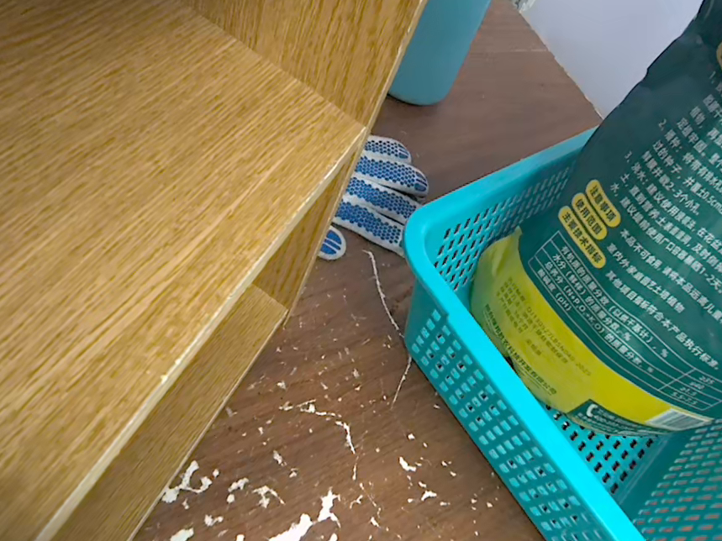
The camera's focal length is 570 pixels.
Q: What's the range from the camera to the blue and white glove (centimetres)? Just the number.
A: 48.7
